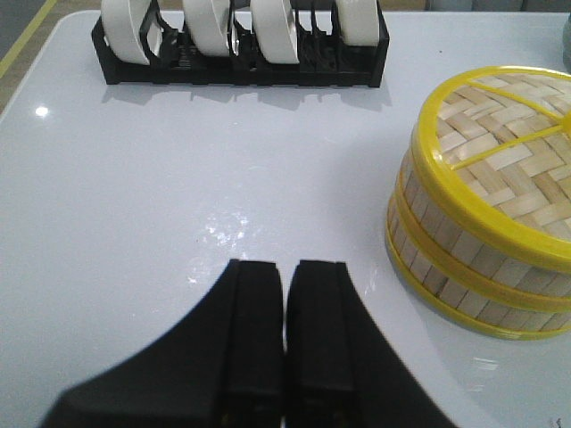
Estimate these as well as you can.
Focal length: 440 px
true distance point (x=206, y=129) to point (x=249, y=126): 57 mm.
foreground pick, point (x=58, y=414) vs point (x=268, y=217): Point (x=58, y=414).
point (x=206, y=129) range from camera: 584 mm.
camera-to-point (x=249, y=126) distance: 591 mm.
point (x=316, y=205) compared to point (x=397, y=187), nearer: Point (x=397, y=187).
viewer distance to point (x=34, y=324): 400 mm.
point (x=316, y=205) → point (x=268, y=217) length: 58 mm.
